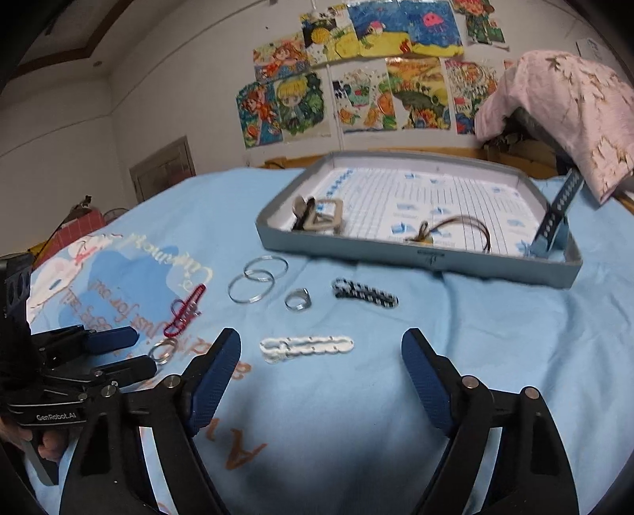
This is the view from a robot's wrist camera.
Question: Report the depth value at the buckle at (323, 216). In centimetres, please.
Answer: 24.6

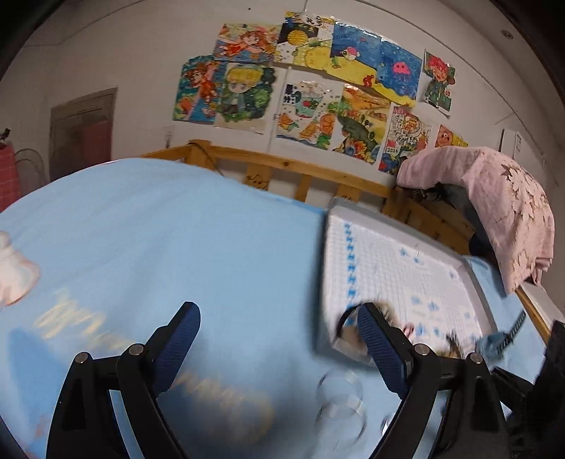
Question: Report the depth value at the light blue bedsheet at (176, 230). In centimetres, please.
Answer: 19.9

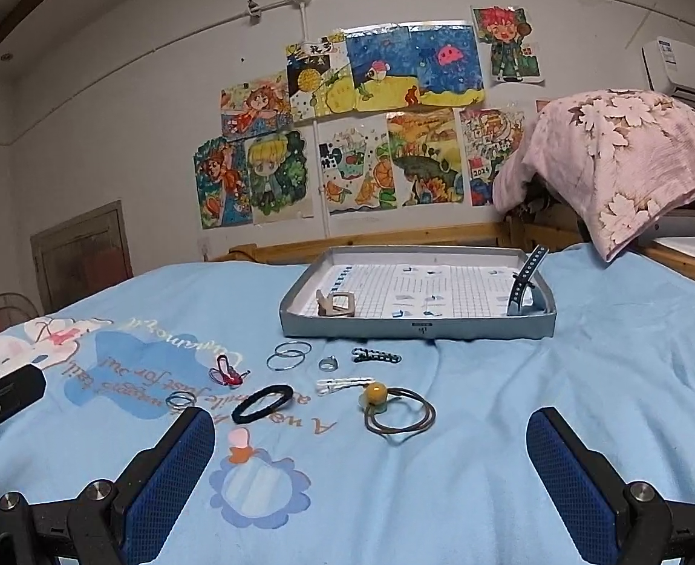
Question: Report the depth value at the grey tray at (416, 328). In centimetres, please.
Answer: 42.6

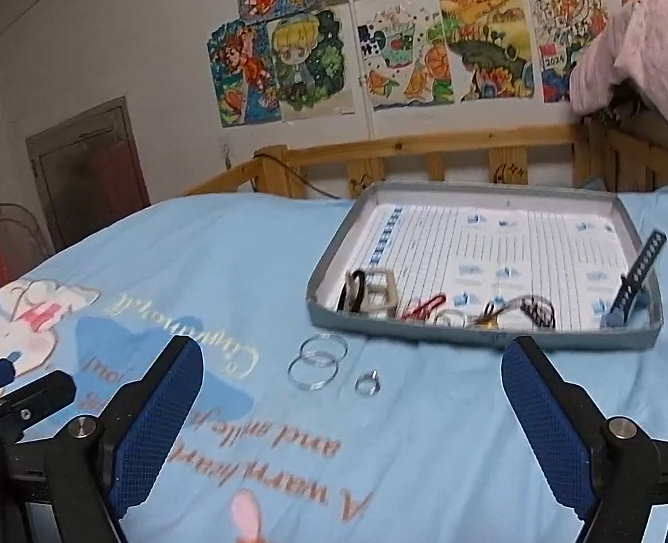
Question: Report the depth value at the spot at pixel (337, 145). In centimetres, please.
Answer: 130.5

